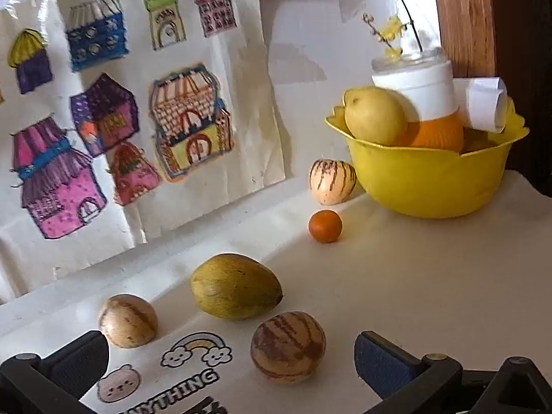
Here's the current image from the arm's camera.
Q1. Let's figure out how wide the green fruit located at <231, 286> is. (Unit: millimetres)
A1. 66 millimetres.

